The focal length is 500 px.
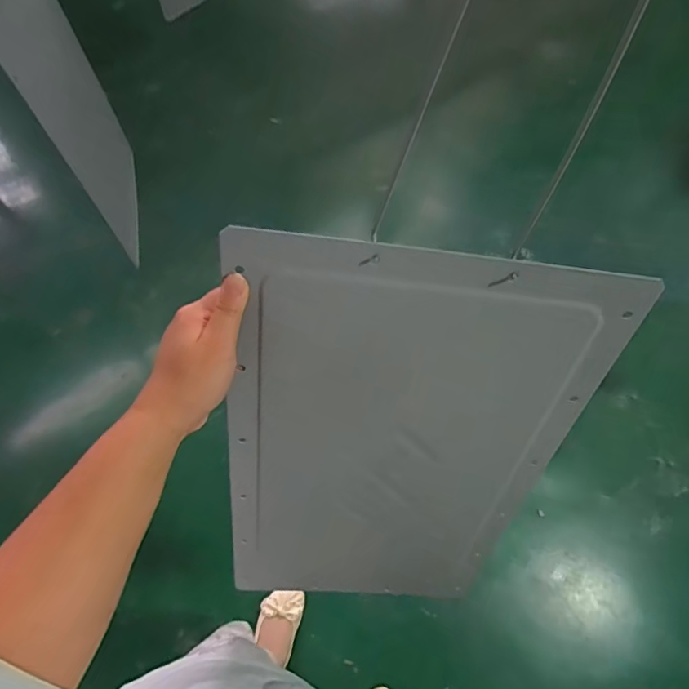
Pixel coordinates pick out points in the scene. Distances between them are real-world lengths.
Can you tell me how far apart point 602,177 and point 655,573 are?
1.496 m

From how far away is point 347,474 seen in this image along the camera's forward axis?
53.4cm

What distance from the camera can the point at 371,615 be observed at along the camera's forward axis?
1207mm

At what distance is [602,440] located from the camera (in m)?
1.460

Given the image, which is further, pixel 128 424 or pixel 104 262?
pixel 104 262

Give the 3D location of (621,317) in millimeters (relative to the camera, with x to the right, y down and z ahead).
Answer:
(209, -21, 379)

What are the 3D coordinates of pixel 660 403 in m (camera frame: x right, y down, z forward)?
(0.922, 0.172, 1.468)

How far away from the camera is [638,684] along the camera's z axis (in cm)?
117.8

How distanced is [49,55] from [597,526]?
1.582 metres

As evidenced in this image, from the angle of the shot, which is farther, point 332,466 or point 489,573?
point 489,573

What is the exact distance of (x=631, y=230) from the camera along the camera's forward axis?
6.477 feet

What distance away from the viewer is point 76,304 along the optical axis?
5.868ft

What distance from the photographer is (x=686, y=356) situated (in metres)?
1.445

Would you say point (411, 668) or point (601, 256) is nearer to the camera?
point (411, 668)

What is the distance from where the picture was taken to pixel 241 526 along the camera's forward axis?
1.921ft

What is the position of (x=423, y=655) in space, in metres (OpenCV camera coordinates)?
(0.188, 0.743, 1.204)

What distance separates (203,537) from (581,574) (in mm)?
953

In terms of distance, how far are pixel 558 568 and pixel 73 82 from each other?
147.0cm

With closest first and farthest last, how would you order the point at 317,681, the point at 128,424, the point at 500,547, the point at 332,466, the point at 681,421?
the point at 128,424, the point at 332,466, the point at 317,681, the point at 500,547, the point at 681,421

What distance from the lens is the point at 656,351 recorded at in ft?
4.866

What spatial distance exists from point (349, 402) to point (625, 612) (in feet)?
3.897

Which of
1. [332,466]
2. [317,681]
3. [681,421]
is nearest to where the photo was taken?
[332,466]

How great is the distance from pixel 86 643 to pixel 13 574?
0.215 feet
